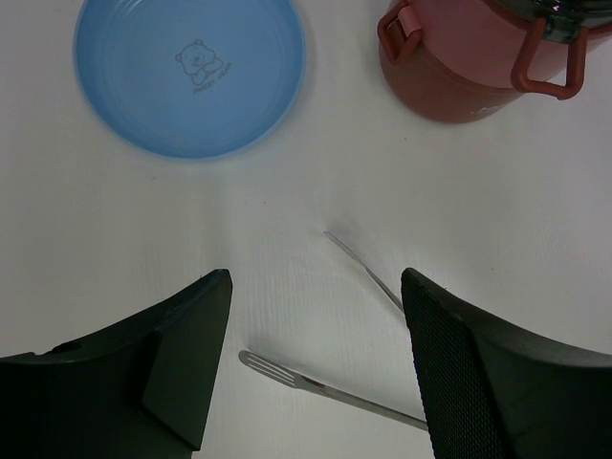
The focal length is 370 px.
In this image, the depth of the point at column 290, row 30 is roughly 0.347 m.
As for the light-blue plate seen at column 191, row 76 and the point at column 516, row 430, the farther away is the light-blue plate seen at column 191, row 76.
The camera sees the point at column 408, row 126 at a depth of 0.361 m.
Relative to the camera, the point at column 547, row 29 sits at a depth of 0.188 m.
